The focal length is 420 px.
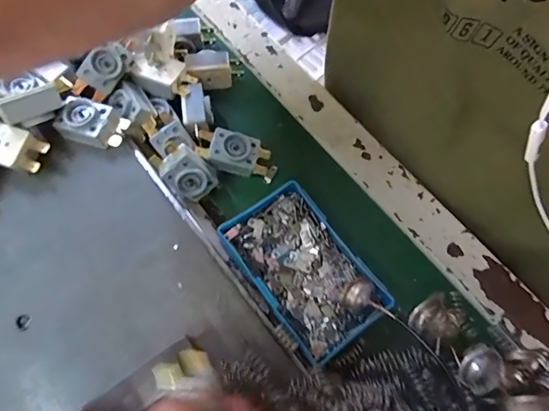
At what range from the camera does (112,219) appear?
0.30 m

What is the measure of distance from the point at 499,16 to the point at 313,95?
16.2cm

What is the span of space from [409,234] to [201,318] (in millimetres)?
167

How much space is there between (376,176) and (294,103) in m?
0.10

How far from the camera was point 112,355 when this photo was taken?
26.0 centimetres

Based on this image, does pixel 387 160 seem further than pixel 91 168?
Yes

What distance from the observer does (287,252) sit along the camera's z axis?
30.9 cm

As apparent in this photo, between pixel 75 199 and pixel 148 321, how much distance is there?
107 mm

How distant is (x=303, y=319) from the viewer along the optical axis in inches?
11.35

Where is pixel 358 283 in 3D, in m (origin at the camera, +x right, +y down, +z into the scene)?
(0.055, 0.051, 0.272)

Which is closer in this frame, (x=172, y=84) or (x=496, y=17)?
(x=496, y=17)

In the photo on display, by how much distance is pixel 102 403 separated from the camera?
9.09 inches

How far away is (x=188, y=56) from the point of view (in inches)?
13.83

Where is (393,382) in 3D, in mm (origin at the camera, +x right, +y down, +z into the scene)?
(79, 118, 275)

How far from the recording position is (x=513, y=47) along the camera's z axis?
23.8cm

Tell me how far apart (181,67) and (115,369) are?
0.23 m

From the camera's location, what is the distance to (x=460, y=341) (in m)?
0.29

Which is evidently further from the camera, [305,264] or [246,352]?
[305,264]

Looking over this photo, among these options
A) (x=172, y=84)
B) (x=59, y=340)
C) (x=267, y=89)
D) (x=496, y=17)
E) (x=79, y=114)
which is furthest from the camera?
(x=267, y=89)

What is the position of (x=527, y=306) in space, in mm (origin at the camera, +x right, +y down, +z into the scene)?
(182, 73, 299)

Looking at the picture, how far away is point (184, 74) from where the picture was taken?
1.112 ft

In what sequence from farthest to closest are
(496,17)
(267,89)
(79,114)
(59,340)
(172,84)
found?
(267,89) > (172,84) > (79,114) > (59,340) > (496,17)

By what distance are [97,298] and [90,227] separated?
0.173 feet
